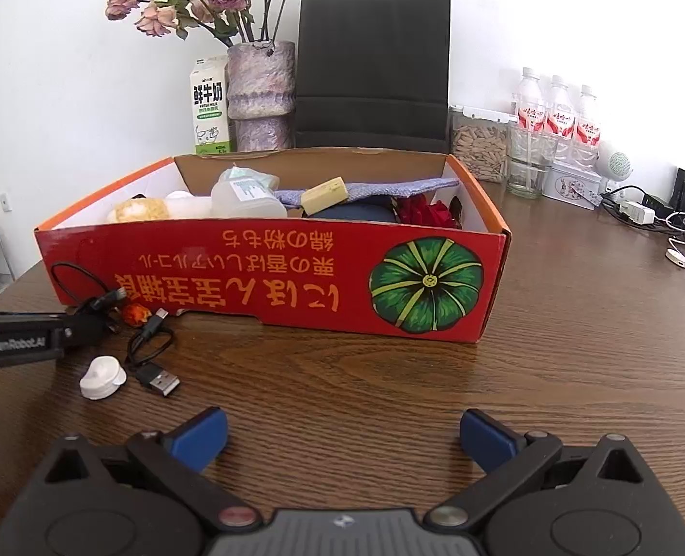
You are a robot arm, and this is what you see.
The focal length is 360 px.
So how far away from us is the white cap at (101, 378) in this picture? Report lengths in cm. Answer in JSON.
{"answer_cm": 16.5}
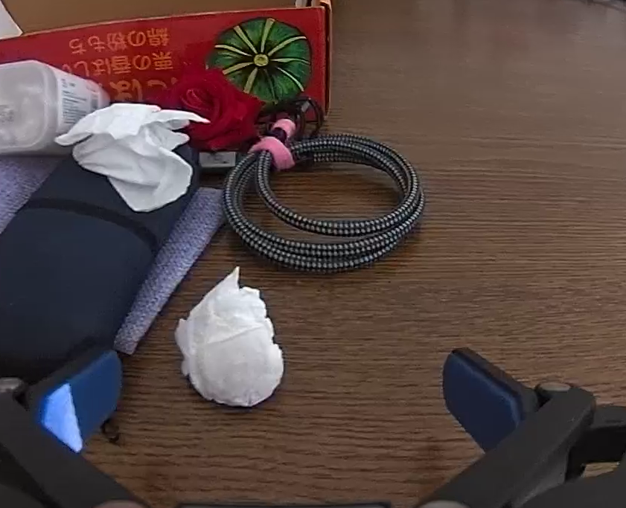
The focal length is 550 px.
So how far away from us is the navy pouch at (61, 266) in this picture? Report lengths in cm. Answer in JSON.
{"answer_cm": 19.1}
